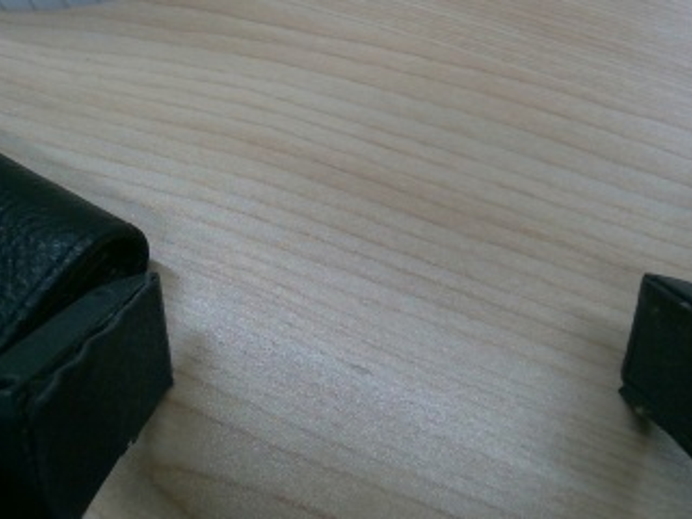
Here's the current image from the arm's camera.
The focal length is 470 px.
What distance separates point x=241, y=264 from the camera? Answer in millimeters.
approximately 107 millimeters
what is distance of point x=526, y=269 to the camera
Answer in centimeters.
approximately 10.5 centimeters
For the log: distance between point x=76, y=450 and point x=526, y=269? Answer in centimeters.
approximately 9.0 centimeters
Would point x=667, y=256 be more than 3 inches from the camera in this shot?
yes
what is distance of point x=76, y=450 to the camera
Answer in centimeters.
approximately 6.1 centimeters
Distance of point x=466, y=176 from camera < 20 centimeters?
yes
